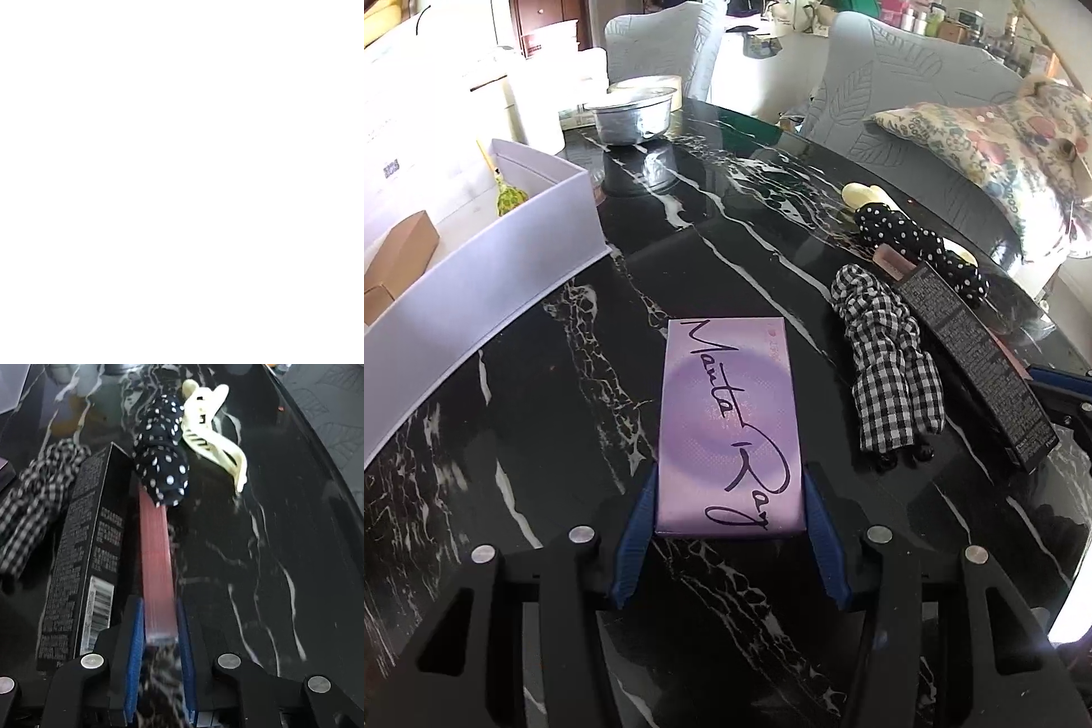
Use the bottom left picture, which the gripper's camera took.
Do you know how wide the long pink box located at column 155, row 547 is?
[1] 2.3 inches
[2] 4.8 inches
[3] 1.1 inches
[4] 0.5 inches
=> [4]
